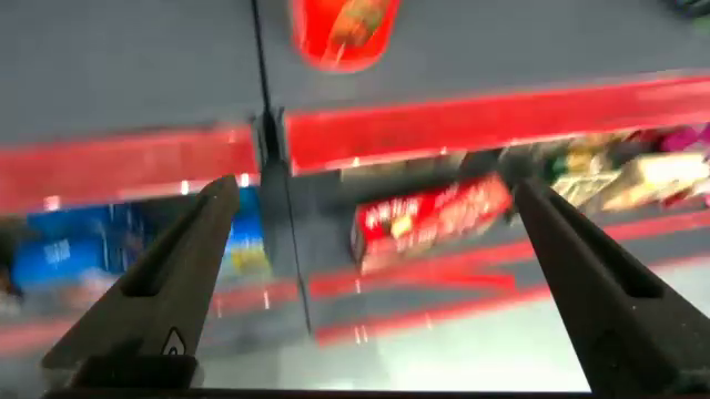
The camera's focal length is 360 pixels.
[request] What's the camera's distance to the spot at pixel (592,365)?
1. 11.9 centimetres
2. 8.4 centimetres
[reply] 2. 8.4 centimetres
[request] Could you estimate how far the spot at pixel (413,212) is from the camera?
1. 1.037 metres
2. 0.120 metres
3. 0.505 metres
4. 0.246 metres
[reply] 3. 0.505 metres
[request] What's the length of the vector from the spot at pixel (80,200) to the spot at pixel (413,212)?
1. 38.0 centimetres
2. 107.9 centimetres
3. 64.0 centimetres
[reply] 1. 38.0 centimetres
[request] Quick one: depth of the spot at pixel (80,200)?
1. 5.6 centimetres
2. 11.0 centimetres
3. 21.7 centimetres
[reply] 3. 21.7 centimetres
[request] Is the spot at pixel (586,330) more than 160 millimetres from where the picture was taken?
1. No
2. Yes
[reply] 1. No
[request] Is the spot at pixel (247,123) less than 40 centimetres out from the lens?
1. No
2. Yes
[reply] 2. Yes
